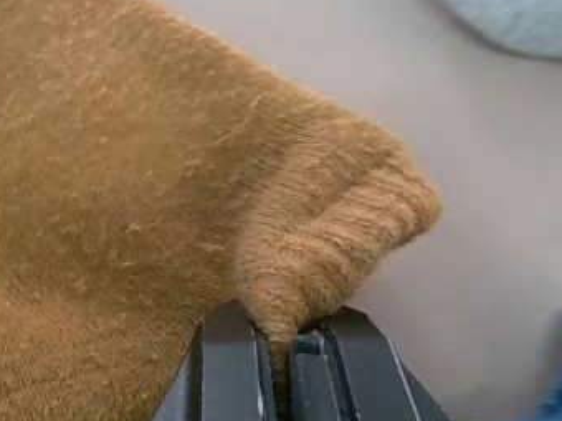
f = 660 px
How far do you reckon the surface at [185, 118] is from the surface at [98, 258]? Roughly is fine. Use a full sentence. The distance of the surface at [185, 118] from the surface at [98, 258] is about 3 cm.
Compare the depth of the surface at [319, 266] and the surface at [185, 118]. Which is farther? Use a full sentence. Of the surface at [319, 266] and the surface at [185, 118], the one farther from the camera is the surface at [185, 118].
What's the depth to the surface at [156, 296]? Roughly is fine. Use a full sentence. From the lens, the surface at [156, 296] is about 10 cm away.
the camera and the surface at [291, 273] less than 4 cm apart? Answer yes or no. No
Is the surface at [98, 258] nearer the camera than the surface at [374, 390], or is it the reverse? Use a full sentence. Comparing how far the surface at [98, 258] and the surface at [374, 390] are from the camera, the nearer is the surface at [374, 390].
Depth estimate for the surface at [48, 383], please. Roughly is fine. Use a full sentence. From where the picture was taken, the surface at [48, 383] is about 8 cm away.
